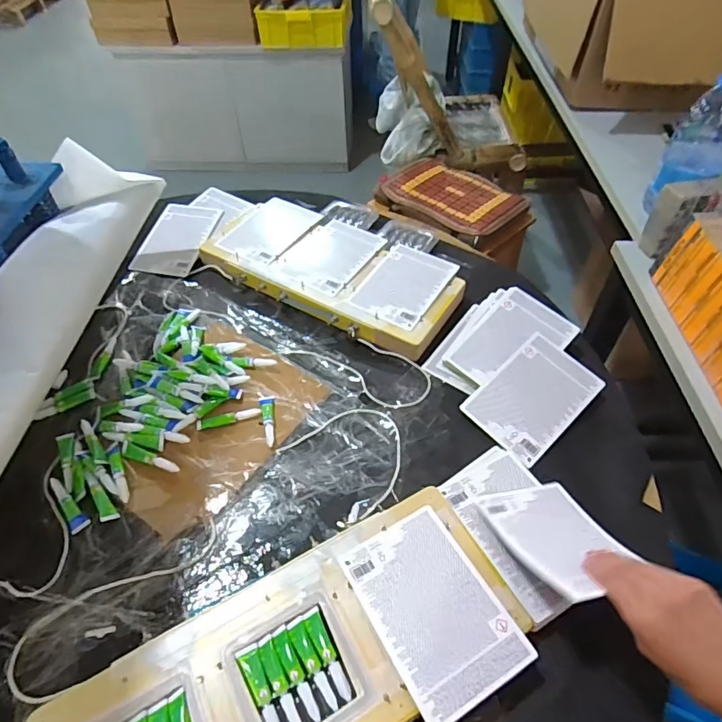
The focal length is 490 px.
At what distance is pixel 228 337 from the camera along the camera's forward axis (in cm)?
74.8

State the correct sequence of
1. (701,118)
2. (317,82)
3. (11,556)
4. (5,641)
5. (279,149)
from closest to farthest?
(5,641), (11,556), (701,118), (317,82), (279,149)

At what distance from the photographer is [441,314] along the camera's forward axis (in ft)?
2.436

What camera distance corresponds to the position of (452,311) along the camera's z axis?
770mm

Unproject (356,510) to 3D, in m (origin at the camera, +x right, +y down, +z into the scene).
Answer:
(-0.005, 0.174, 0.573)

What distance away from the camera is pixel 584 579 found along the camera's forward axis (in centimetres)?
42.8

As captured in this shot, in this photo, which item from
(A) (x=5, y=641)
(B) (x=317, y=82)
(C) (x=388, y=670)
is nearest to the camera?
(C) (x=388, y=670)

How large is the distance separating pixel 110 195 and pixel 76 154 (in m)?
0.061

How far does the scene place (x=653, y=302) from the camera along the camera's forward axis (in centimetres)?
79.1

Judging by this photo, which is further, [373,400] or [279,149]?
[279,149]

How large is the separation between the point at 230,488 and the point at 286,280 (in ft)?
1.112

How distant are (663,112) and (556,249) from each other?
946 millimetres

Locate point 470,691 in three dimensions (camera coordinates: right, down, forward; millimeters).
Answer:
(94, 285, 426)

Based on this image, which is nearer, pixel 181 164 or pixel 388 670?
pixel 388 670

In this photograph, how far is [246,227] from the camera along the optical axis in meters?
0.873

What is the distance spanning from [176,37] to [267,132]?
522 millimetres

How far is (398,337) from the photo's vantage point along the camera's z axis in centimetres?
70.5

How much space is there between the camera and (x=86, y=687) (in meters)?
0.431

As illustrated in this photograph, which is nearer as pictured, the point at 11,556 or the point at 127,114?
the point at 11,556

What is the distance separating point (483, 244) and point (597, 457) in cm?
69.3

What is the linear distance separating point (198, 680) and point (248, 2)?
234.8 centimetres

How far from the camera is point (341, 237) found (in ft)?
2.825

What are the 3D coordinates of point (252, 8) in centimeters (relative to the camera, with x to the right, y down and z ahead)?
(-44.0, -143.3, 200.9)
